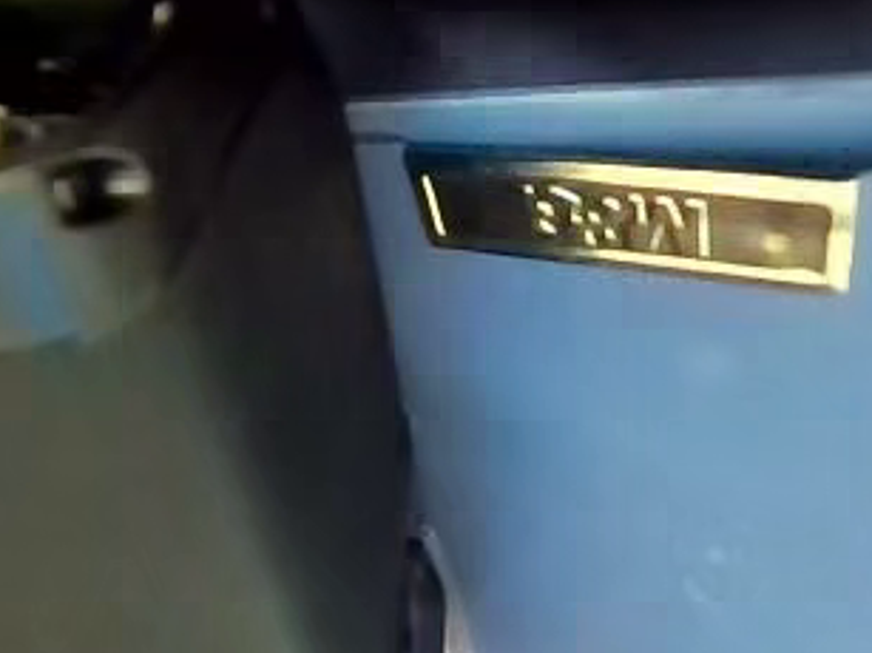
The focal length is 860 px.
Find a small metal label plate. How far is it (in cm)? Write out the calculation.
Pixel: (759, 228)
Edge pixels: (418, 197), (853, 238)
Size in the image = √((853 - 418)² + (238 - 197)²) = 437 px
Actual size ≈ 3.4 cm
Distance from the camera = focal length · actual size / size in the image = 860 · 3.4 / 437 = 6.7 cm
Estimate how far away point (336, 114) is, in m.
0.070
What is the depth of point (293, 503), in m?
0.063
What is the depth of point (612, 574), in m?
0.089
